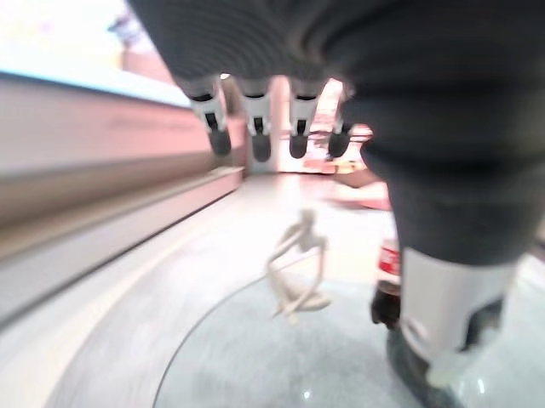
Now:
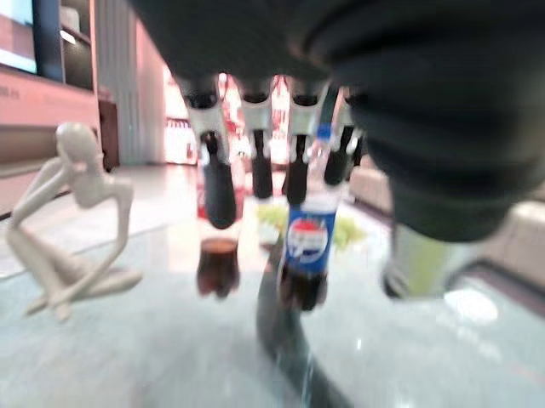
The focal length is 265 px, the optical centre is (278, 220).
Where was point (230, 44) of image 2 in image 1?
on the gripper
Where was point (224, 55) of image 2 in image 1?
on the gripper
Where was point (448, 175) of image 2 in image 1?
on the gripper
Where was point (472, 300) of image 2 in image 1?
out of view
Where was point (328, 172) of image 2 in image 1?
moved
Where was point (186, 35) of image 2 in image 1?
on the gripper
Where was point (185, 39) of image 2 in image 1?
on the gripper
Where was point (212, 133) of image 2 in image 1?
on the gripper
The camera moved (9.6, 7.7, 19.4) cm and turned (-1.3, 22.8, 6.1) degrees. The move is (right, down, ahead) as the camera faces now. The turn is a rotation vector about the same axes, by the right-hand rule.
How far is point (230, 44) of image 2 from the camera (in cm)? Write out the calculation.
In image 1: it moves with the camera, so can't triangulate
Depth by eye ~ 6.5 cm
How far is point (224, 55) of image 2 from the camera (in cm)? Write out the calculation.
In image 1: it moves with the camera, so can't triangulate
Depth by eye ~ 6.9 cm
